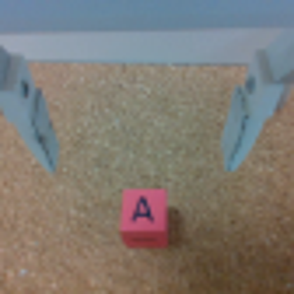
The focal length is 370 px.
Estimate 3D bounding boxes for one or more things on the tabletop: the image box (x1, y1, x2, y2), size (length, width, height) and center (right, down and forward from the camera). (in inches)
- pink letter cube: [119, 189, 168, 248], [1.4, 1.4, 1.4], [0.0, 2.3, 11.5] in

